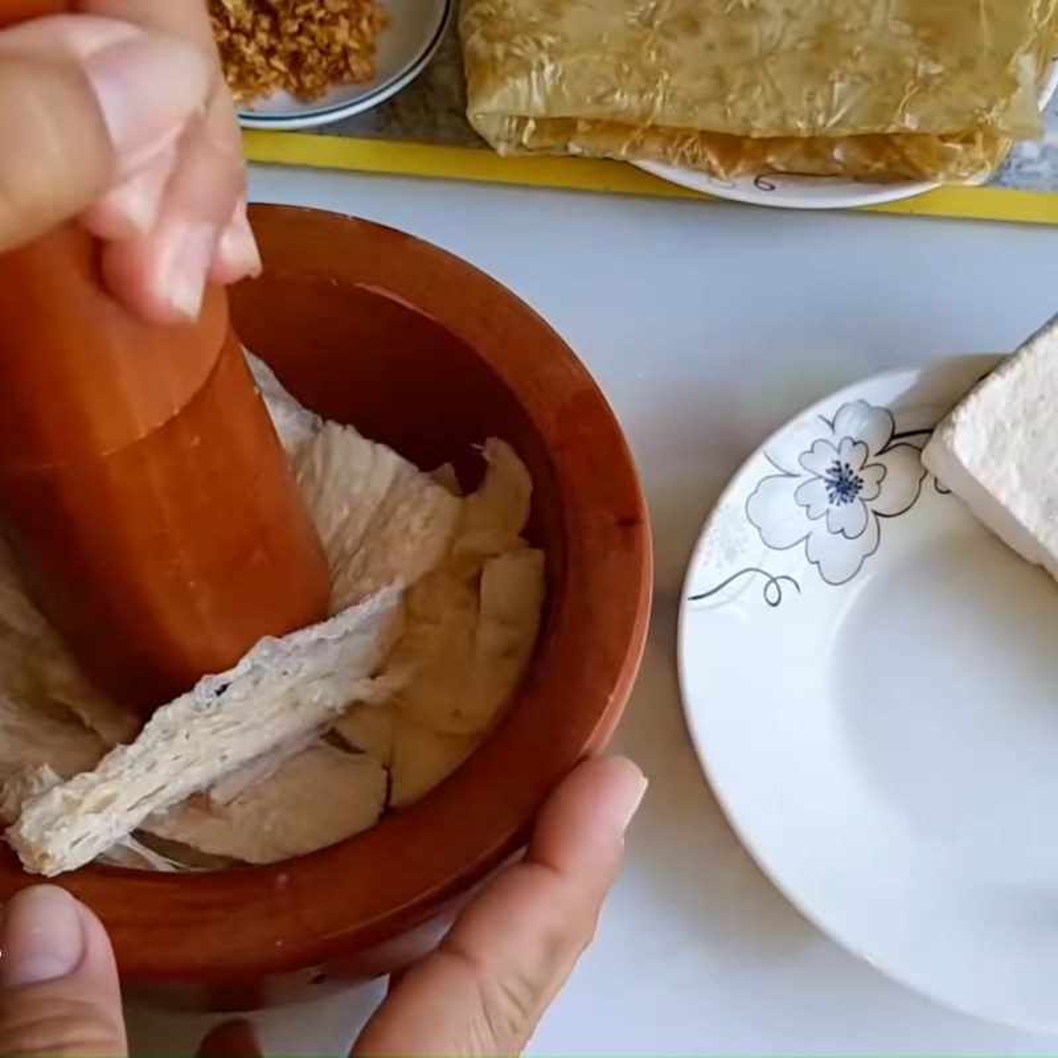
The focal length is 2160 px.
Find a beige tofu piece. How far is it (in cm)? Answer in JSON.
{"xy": [210, 734], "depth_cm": 45.4}
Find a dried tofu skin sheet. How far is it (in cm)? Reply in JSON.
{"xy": [757, 154], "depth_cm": 57.8}
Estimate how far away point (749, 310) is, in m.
0.574
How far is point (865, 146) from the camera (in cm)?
57.8
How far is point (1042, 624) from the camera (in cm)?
53.2
